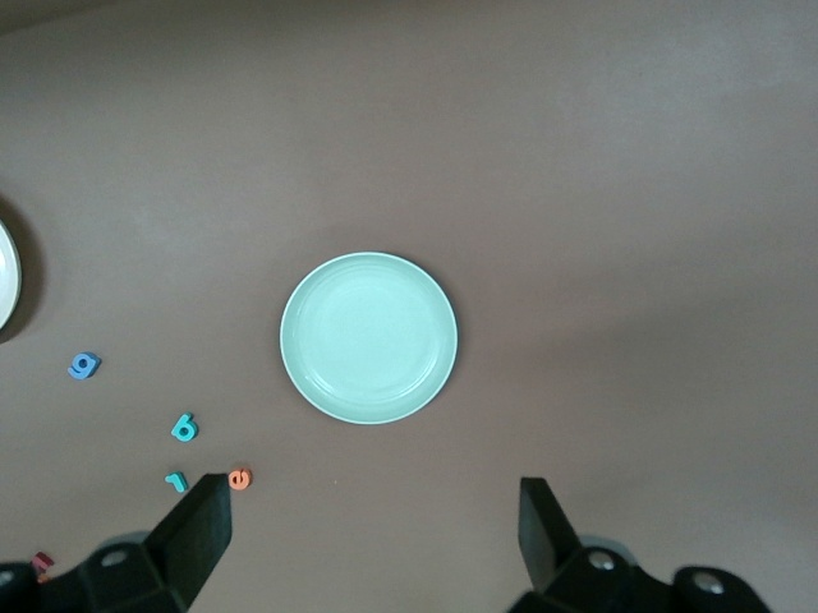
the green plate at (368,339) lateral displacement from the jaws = 3.6 cm left.
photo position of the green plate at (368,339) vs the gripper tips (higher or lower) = Higher.
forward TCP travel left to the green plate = 41.1 cm.
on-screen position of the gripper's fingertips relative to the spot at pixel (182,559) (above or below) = Above.
